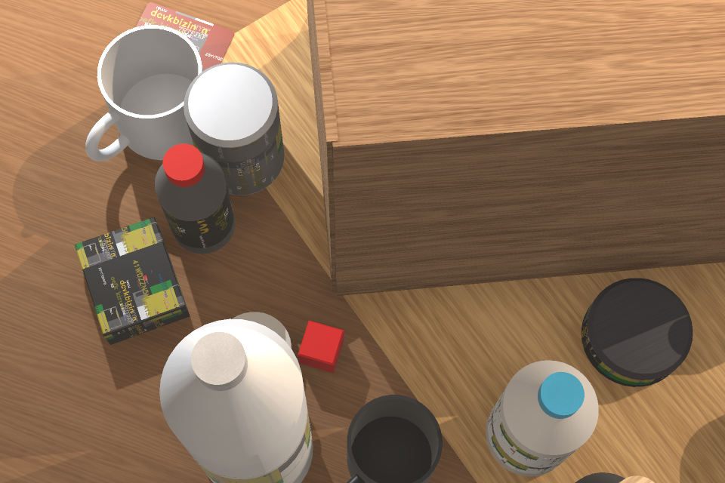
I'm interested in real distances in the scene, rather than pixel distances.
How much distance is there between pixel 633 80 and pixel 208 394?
31.4cm

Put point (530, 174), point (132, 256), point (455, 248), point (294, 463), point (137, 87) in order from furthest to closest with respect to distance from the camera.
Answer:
1. point (137, 87)
2. point (132, 256)
3. point (455, 248)
4. point (294, 463)
5. point (530, 174)

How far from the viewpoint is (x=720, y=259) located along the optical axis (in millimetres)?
984

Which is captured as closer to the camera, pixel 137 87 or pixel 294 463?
pixel 294 463

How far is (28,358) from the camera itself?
37.67 inches

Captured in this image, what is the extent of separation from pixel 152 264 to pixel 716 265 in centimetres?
47.4

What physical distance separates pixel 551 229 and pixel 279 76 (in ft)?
1.022

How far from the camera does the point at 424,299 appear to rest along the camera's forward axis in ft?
3.203

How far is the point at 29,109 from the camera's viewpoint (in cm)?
103.1

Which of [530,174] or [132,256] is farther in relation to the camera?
[132,256]

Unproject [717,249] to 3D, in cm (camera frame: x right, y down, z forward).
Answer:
(29.0, 0.6, 95.4)

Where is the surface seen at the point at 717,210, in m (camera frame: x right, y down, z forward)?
(0.262, -0.023, 0.860)

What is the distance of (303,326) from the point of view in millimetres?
969

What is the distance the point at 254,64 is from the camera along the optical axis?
104.7 centimetres

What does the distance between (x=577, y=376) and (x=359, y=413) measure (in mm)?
163

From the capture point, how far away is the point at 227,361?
641 millimetres

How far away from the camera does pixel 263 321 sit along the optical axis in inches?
37.41
